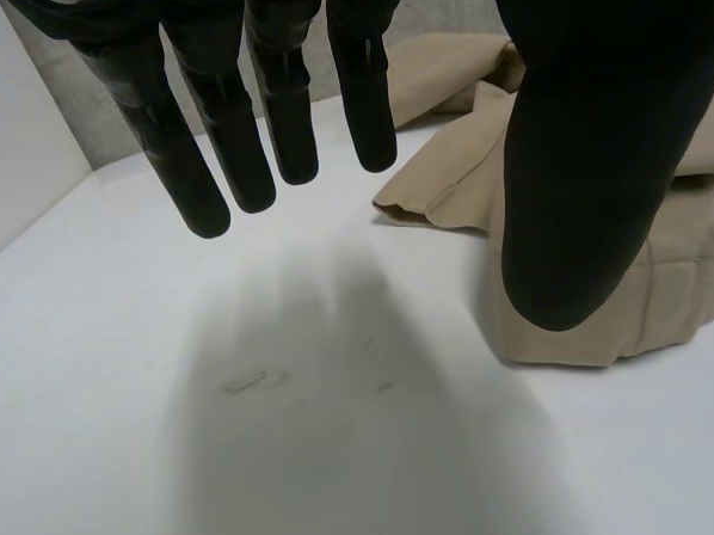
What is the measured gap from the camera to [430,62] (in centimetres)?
37.5

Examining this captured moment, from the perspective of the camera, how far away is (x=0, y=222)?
44.7cm

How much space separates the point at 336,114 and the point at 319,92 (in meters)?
0.13

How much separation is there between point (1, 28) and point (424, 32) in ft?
1.70

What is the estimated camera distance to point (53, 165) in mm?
566

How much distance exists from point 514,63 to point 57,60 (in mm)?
575

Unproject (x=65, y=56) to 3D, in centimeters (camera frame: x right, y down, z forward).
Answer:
(-37.5, -27.1, 60.6)

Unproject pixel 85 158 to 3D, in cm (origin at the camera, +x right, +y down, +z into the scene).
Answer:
(-37.3, -15.0, 64.6)

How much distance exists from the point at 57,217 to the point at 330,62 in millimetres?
395

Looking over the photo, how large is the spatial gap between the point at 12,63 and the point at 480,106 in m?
0.55

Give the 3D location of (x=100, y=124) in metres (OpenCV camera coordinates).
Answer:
(-0.352, -0.197, 0.648)

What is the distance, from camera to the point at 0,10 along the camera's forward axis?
0.56m

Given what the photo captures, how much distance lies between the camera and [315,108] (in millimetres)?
634

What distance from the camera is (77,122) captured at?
640 millimetres

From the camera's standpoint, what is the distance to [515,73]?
13.72 inches

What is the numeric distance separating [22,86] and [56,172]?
104 millimetres

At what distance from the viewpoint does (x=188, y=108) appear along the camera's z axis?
65.1 cm

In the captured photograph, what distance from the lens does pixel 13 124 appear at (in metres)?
0.52
